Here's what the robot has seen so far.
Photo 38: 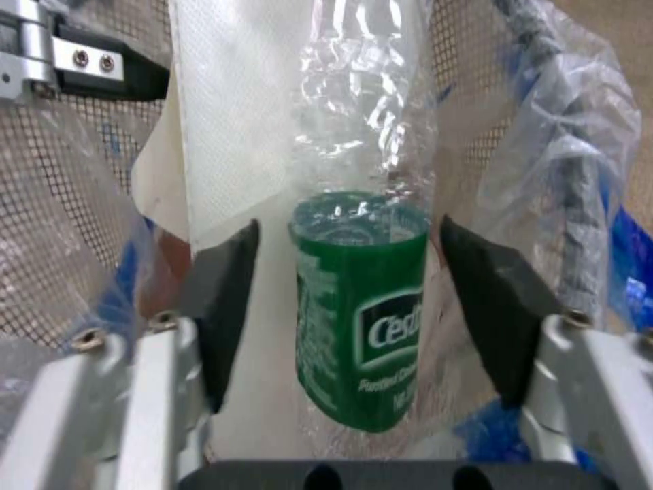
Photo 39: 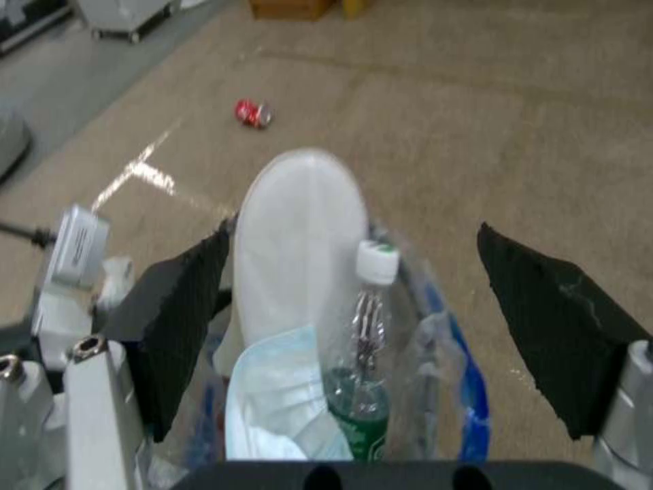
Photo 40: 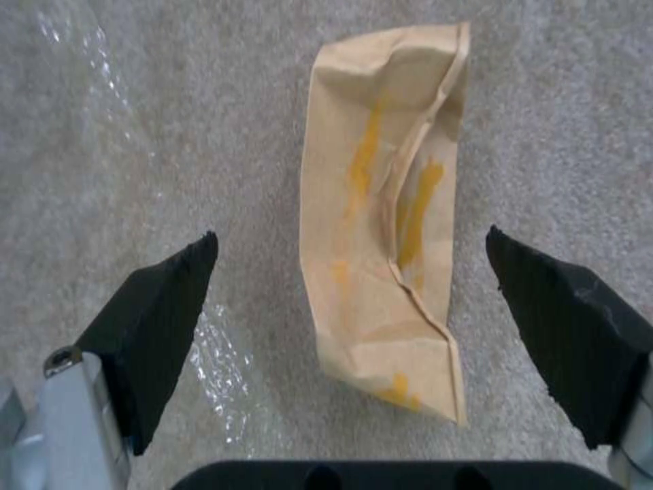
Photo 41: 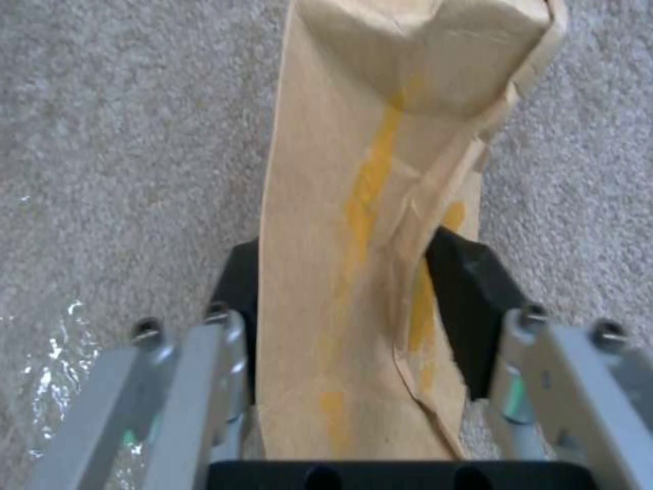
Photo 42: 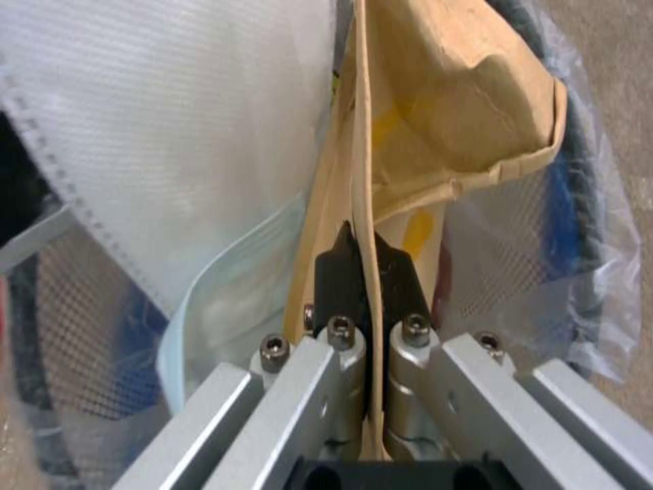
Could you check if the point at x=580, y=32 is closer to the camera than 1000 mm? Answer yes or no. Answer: Yes.
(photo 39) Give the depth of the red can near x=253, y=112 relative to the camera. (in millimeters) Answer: The depth is 1110 mm.
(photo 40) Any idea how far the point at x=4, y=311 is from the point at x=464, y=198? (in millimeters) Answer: Roughly 344 mm.
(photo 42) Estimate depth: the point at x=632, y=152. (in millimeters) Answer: Somewhere near 511 mm.
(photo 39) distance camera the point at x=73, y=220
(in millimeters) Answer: I'd estimate 252 mm.
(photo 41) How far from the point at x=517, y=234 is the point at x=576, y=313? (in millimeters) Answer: It's about 41 mm.
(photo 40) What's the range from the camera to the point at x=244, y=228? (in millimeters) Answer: Roughly 240 mm.
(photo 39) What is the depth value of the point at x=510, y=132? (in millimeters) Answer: It's about 822 mm away.
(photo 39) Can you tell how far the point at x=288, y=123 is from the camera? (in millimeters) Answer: Maybe 1088 mm.
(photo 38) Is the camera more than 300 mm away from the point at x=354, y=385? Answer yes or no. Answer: No.
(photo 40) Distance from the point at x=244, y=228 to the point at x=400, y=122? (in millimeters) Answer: 123 mm
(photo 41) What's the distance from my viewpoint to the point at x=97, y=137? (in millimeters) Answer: 142 mm, roughly.
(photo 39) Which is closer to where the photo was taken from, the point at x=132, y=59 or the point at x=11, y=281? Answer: The point at x=11, y=281, it seems.
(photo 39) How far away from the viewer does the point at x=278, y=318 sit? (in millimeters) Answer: 265 mm.
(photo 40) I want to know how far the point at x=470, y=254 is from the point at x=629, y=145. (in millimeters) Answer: About 122 mm.
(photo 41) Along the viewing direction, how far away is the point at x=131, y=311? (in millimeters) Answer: That's 140 mm.
